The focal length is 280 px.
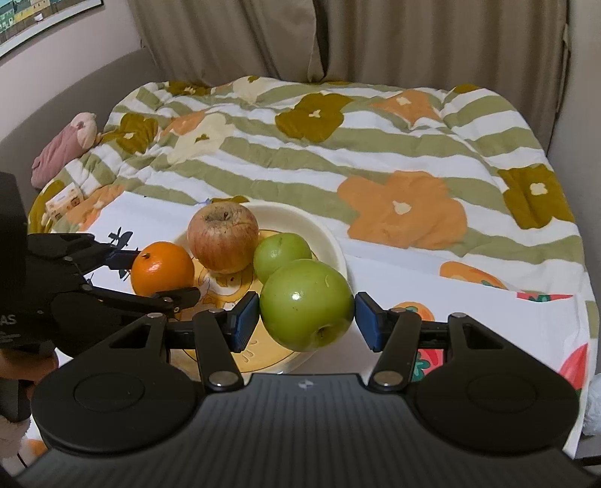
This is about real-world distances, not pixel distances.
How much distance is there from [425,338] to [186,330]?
0.273ft

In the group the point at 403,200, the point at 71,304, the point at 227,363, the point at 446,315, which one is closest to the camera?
the point at 227,363

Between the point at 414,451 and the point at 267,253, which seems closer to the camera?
the point at 414,451

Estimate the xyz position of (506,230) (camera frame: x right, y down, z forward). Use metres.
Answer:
(0.412, -0.003, 0.462)

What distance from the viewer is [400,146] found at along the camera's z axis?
648 mm

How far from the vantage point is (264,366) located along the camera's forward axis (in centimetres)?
20.9

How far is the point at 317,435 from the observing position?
0.134 ft

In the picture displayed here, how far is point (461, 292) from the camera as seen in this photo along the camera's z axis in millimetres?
234

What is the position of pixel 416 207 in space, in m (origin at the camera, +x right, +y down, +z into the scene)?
(0.232, -0.052, 0.544)

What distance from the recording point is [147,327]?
0.08m

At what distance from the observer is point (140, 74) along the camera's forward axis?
3.978 ft

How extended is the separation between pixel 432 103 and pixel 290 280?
1.00 m

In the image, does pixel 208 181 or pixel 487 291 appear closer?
pixel 487 291

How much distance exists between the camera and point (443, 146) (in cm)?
61.0

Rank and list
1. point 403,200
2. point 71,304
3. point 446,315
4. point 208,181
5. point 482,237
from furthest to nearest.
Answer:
point 208,181 → point 403,200 → point 482,237 → point 446,315 → point 71,304

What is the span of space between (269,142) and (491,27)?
38.44 inches

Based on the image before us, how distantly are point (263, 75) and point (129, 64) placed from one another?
803mm

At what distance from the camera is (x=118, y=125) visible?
100.9 centimetres

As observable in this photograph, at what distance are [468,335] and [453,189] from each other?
55.6 cm

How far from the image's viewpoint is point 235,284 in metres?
0.27

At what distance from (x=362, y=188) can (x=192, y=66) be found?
133.8 centimetres

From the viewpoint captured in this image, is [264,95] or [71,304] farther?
[264,95]

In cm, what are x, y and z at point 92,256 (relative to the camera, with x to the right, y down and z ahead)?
(-17.2, 2.0, 18.0)
